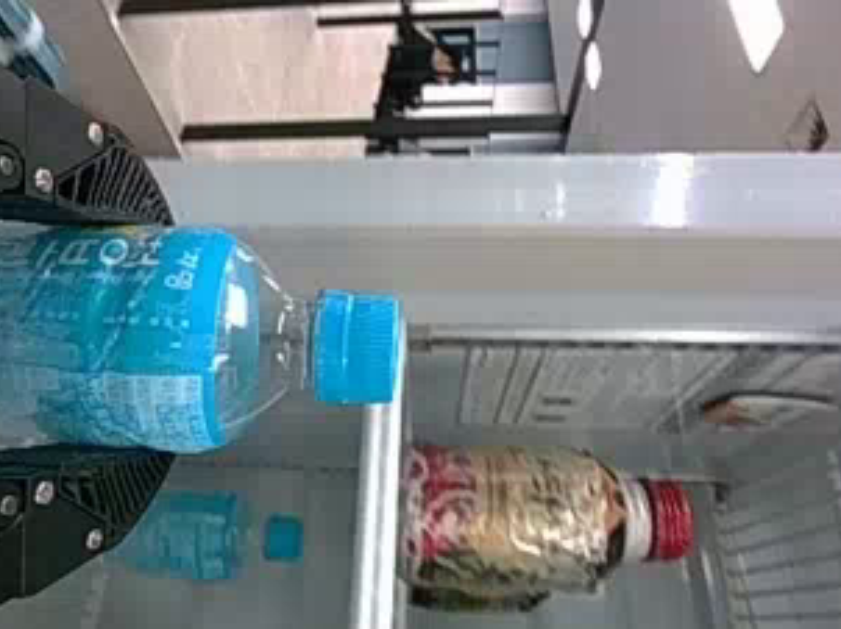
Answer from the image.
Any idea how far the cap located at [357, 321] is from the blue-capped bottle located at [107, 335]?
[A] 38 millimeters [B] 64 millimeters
[B] 64 millimeters
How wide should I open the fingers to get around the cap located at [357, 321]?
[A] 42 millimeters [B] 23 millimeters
[B] 23 millimeters
